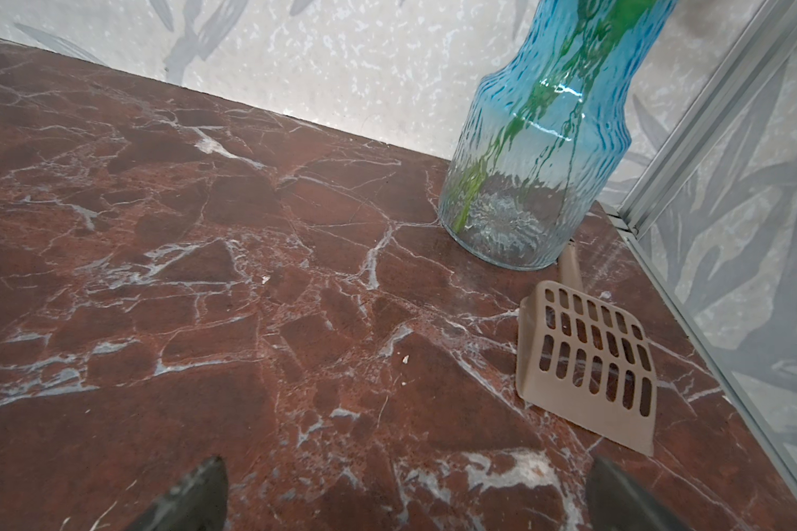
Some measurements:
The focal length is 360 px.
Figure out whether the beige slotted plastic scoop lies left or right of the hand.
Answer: In this image, the beige slotted plastic scoop sits on the gripper's right.
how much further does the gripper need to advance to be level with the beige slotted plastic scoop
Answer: Counting only the direction the gripper points, the beige slotted plastic scoop is ahead of the jaw tips by 11.5 cm.
